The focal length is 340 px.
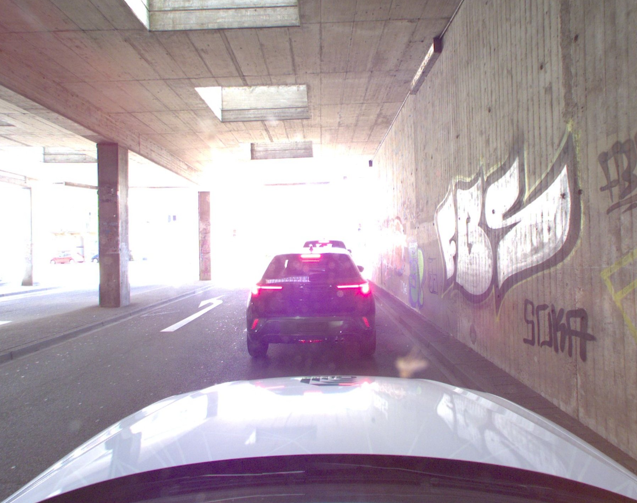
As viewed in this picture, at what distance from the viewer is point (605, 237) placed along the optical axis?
244 centimetres

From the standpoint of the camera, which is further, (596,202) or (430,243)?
(430,243)

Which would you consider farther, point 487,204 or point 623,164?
point 487,204

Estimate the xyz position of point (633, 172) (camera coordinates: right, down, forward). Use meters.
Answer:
(2.08, -0.52, 2.22)

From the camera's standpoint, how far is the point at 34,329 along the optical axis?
636cm

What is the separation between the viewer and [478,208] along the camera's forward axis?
4.47 metres

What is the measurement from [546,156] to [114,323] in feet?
25.8

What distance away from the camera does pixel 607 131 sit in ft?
7.86

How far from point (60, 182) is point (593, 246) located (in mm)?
20430

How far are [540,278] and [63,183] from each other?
20.0 metres

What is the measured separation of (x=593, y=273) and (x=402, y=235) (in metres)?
6.12

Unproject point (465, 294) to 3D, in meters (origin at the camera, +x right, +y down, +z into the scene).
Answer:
(2.12, 0.60, 4.91)

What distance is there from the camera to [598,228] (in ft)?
8.22

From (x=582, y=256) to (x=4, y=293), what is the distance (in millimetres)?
17730

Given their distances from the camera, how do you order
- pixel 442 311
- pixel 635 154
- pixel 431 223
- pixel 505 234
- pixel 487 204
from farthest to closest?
pixel 431 223
pixel 442 311
pixel 487 204
pixel 505 234
pixel 635 154

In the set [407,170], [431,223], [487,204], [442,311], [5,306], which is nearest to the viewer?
[487,204]

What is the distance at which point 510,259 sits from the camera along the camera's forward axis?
3.72 metres

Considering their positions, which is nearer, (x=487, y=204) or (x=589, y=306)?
(x=589, y=306)

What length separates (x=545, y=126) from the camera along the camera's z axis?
10.0 feet

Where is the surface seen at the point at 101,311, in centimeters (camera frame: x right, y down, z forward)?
(-498, 135, 804)

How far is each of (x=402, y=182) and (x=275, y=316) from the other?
553 centimetres

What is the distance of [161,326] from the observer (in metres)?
6.87

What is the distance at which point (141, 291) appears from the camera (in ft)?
41.5
